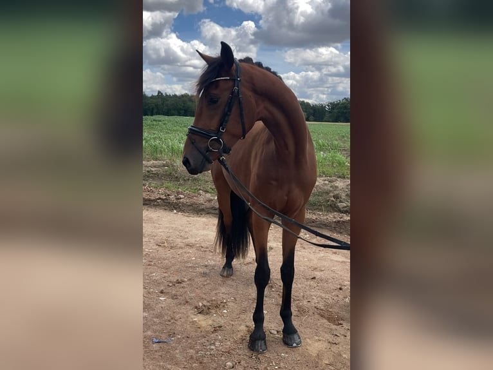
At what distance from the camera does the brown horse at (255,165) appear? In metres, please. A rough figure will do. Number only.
3.27
